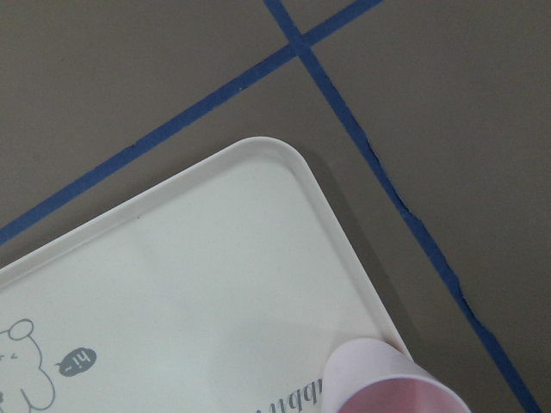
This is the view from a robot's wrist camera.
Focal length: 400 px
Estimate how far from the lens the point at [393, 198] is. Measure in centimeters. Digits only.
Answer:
27.4
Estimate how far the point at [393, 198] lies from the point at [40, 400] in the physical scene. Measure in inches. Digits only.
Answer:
11.1
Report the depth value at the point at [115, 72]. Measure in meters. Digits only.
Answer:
0.275
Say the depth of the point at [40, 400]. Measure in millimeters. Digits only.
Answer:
276
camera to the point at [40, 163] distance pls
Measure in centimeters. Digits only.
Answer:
27.6
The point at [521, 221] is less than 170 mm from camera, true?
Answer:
No
